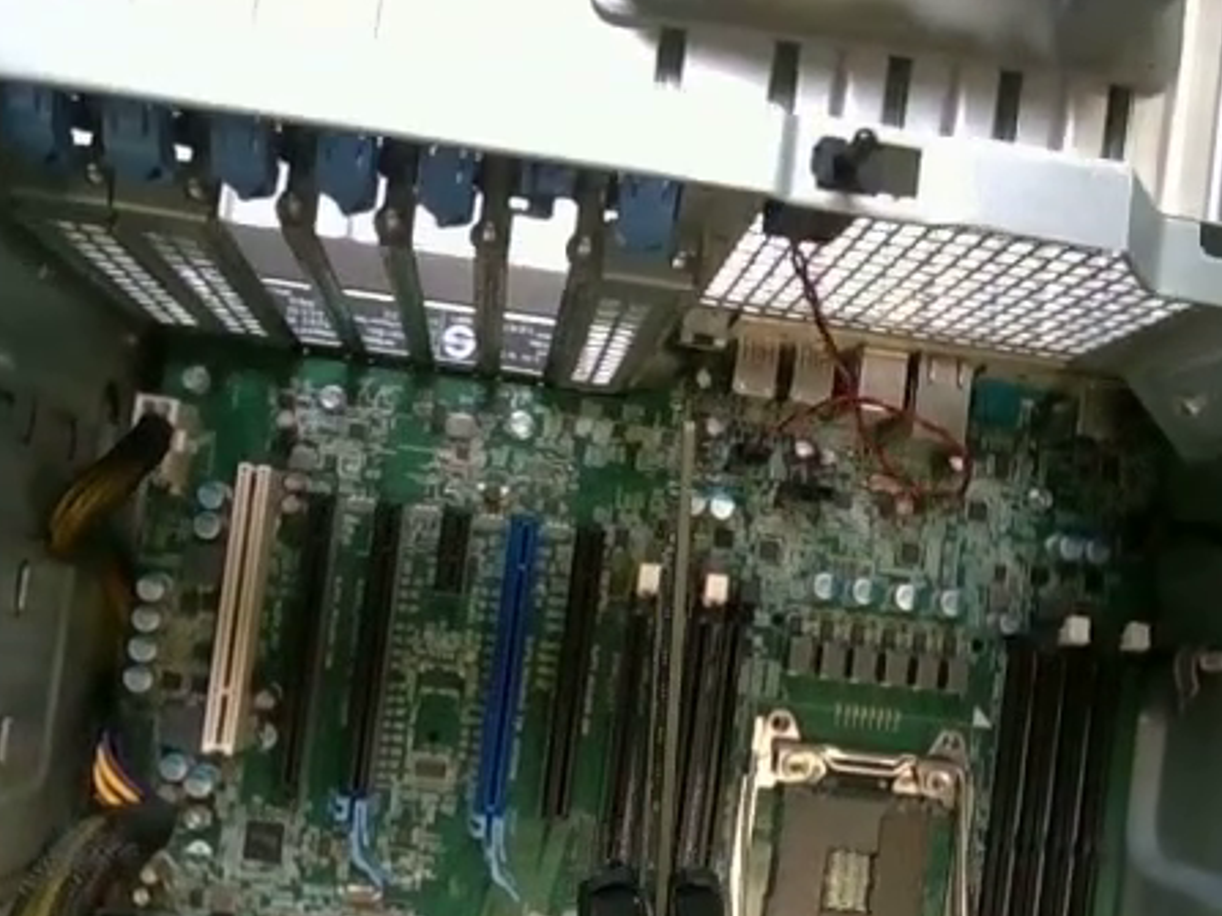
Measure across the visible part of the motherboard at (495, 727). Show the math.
Real size ≈ 26.9 cm
Opposite edges: (113, 723), (990, 734)
Apparent size = √((990 - 113)² + (734 - 723)²) = 877 px
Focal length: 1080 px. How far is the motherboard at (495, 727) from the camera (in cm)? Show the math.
Depth = focal length · real size / apparent size = 1080 · 26.9 / 877 = 33.1 cm
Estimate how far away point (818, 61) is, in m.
0.36
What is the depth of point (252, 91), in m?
0.18
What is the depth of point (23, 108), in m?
0.20
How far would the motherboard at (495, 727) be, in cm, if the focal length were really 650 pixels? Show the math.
Depth = focal length · real size / apparent size = 650 · 26.9 / 877 = 19.9 cm
